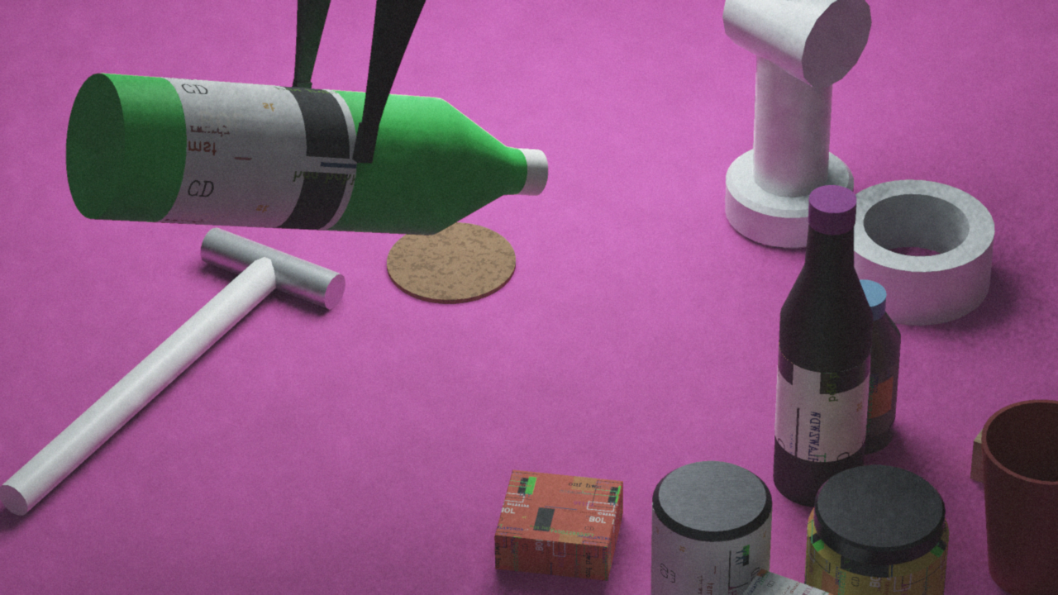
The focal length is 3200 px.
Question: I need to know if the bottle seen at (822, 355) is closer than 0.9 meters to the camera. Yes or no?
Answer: no

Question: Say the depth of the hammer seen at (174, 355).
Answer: 2.22 meters

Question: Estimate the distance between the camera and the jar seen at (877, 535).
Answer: 1.95 meters

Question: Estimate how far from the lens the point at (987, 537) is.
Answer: 2.05 meters

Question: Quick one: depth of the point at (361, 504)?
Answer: 2.13 meters

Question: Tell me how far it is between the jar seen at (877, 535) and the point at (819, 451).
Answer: 0.16 meters

